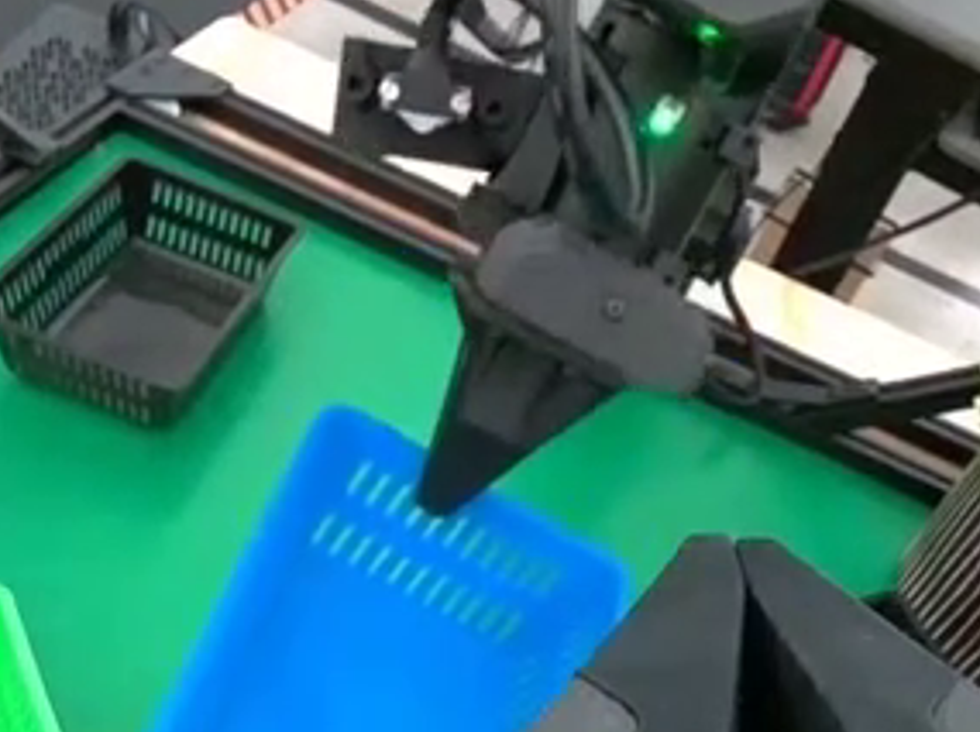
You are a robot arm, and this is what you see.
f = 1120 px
Which way in the image, up or down, should the robot move the black basket at (122, 304) to put it at the blue basket at (404, 634)?
down
Getting the blue basket at (404, 634) to the black basket at (122, 304) means moving it which way on screen, right or left?
left
Is the black basket at (122, 304) too wide to fit in a gripper that opens to 5 centimetres? True or false?
true
Against the blue basket at (404, 634) as a reference, what is the depth of the black basket at (122, 304) relative to the camera? Answer farther or closer.
farther
